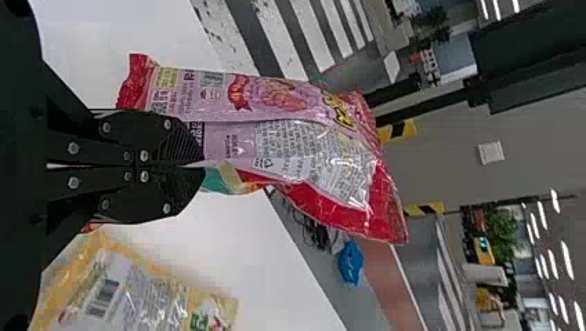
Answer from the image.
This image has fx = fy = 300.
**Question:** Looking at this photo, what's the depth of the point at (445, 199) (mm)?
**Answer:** Roughly 2083 mm from the viewpoint.

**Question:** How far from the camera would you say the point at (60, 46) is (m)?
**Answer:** 0.303 m or so.

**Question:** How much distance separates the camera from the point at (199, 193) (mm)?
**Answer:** It's about 442 mm away.

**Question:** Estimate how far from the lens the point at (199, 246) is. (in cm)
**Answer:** Looks like 42.5 cm.

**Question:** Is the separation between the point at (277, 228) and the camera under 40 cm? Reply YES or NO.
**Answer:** NO

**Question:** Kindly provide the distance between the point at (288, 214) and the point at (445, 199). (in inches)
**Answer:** Close to 43.6 in.

